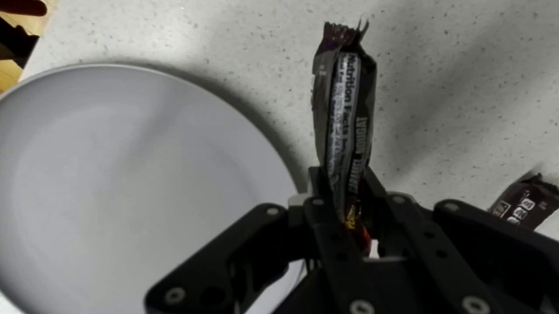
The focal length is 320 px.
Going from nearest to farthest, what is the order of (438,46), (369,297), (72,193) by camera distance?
(369,297) < (438,46) < (72,193)

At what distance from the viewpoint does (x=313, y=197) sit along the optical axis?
130mm

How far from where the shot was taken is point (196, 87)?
210 millimetres

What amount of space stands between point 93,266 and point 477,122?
0.33m

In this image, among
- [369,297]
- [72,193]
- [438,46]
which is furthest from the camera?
[72,193]

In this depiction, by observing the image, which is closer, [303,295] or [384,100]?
[303,295]

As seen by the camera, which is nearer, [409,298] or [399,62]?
[409,298]

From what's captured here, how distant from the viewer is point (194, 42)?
0.22 metres

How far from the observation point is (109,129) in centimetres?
23.4

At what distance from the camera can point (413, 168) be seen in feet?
0.82

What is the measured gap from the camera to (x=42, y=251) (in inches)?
10.61

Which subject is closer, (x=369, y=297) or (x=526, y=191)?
(x=369, y=297)

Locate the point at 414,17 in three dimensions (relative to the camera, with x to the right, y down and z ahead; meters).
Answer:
(0.088, -0.091, 0.212)

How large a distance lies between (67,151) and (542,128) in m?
0.36

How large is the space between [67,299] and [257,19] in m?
0.29

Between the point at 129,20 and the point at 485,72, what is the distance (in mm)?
248

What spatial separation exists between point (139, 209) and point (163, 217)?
0.02 m

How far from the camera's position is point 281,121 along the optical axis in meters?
0.24

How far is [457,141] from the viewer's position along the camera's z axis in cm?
24.2

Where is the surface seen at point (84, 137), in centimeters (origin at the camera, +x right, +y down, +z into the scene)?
(-14.6, -1.2, 23.6)

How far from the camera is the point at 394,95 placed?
0.23 metres

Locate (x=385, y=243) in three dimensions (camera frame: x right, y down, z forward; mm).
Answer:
(39, 34, 121)

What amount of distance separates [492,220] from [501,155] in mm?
168
